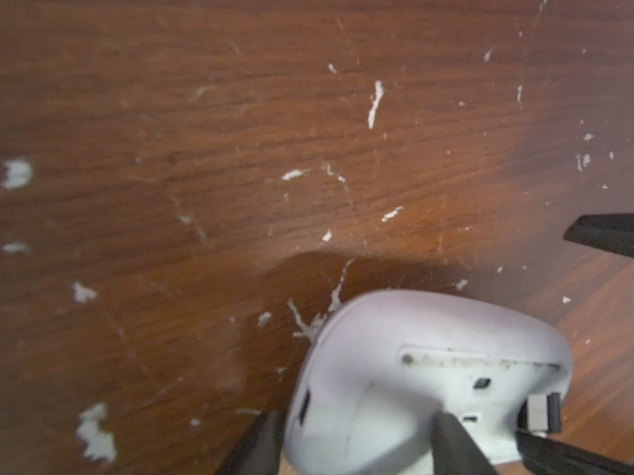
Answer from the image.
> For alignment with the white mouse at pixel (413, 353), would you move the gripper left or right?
right
